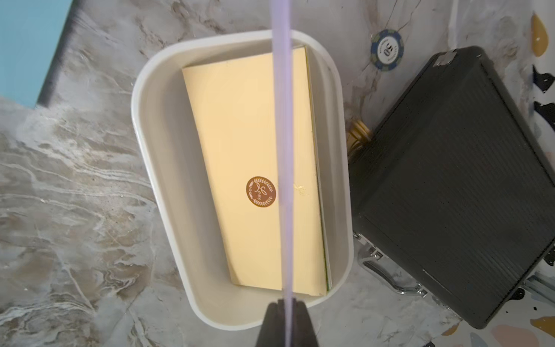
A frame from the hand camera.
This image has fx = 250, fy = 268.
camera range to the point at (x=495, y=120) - 26 centimeters.
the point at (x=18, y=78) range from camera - 22 centimeters.
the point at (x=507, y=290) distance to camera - 34 centimeters.
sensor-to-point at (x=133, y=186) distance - 26 centimeters.
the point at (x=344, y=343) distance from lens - 38 centimeters.
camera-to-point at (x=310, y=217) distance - 23 centimeters.
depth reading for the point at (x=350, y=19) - 26 centimeters.
